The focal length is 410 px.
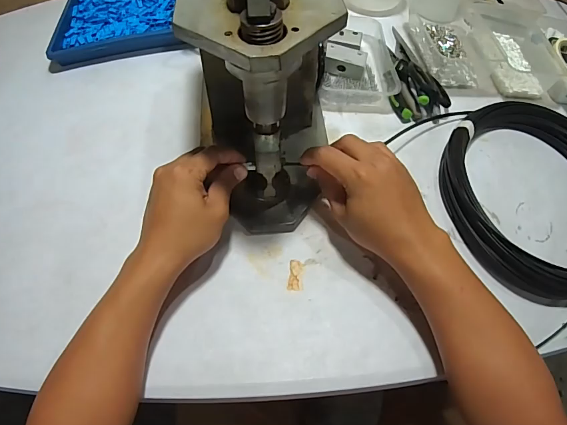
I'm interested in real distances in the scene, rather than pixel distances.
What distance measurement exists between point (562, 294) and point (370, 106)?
34.5 cm

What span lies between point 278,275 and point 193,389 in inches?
5.64

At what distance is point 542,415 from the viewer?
0.280 meters

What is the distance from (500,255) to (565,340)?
5.62 inches

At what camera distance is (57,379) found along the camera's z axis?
0.293 metres

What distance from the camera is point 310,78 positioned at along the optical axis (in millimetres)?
429

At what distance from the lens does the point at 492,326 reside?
325mm

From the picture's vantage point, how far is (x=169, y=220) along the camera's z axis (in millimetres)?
351

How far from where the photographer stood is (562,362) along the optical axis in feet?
3.453

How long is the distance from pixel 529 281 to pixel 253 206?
0.319m

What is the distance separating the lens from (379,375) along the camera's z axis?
1.192 ft

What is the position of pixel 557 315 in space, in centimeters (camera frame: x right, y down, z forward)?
(32.0, 11.5, 38.8)

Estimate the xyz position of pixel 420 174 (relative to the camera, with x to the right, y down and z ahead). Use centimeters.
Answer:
(17.1, -4.9, 49.3)

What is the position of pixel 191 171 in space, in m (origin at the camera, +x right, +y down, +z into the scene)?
(-0.082, -0.037, 0.361)

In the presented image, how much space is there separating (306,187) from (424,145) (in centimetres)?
17.8

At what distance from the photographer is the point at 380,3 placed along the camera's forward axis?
634mm

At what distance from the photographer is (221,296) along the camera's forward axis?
401 mm

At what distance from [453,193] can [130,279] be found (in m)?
0.357
